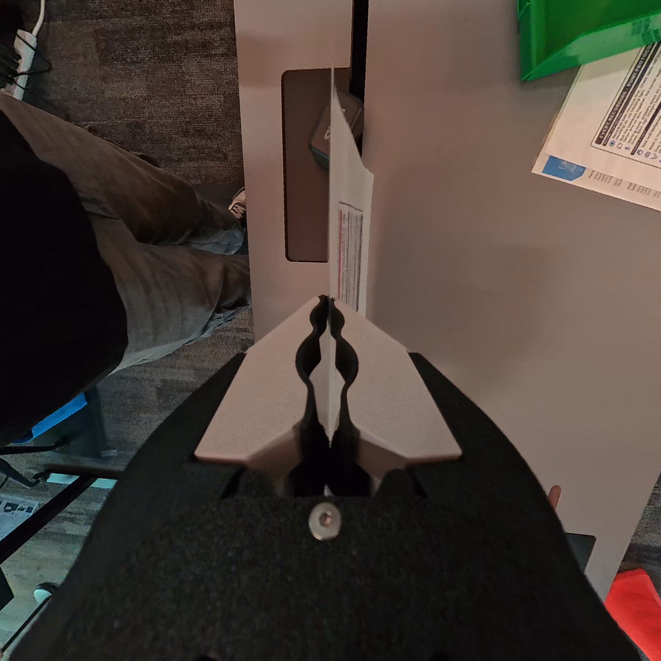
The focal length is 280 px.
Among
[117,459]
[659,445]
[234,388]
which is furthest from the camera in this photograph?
[117,459]

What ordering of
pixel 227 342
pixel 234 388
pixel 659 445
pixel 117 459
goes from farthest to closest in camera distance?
pixel 117 459 > pixel 227 342 > pixel 659 445 > pixel 234 388

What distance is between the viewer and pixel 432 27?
13.91 inches

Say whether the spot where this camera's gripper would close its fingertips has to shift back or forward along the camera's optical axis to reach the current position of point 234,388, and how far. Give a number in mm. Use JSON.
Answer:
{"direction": "back", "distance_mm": 70}

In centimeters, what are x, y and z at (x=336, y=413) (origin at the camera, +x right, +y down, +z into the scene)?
(0.5, 7.2, 24.1)

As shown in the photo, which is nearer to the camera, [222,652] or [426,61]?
[222,652]

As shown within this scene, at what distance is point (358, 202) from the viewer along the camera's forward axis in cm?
16.5

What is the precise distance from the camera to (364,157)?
15.80 inches

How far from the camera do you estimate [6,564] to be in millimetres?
2107

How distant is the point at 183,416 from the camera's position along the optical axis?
73 millimetres

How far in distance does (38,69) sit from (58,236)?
1509 millimetres

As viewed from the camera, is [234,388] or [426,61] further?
[426,61]

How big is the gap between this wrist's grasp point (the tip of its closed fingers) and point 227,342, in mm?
1341

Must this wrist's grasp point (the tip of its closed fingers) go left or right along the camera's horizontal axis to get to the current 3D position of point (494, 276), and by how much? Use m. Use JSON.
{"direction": "right", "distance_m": 0.255}

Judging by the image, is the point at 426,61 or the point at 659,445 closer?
the point at 426,61

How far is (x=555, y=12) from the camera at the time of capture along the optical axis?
0.333 metres

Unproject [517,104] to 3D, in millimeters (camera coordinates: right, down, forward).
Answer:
(247, -298, 366)

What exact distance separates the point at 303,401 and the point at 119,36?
1.726 m

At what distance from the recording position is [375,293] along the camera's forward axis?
1.496 ft

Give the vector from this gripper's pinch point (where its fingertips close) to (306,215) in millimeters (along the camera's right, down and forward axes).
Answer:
(-37, -165, 281)

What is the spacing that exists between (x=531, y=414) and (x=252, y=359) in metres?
0.576

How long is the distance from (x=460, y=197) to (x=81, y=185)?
0.559 metres

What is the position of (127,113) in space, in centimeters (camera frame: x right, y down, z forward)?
(-84.0, -89.7, 114.6)

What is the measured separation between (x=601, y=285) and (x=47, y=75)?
1985mm

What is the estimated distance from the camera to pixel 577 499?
554 millimetres

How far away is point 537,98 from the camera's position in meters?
0.361

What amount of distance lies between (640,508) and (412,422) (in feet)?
2.679
